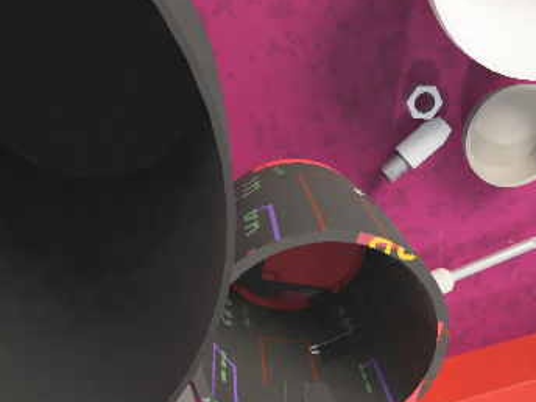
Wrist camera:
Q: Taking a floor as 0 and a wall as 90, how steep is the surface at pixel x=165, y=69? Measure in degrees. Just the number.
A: 0
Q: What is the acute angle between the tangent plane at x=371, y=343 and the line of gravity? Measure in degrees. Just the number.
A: 2
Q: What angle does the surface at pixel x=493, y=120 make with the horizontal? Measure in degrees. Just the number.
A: 0
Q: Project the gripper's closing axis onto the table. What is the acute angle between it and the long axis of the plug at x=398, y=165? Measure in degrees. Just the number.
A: 42
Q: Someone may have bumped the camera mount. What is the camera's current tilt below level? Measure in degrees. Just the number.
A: 67
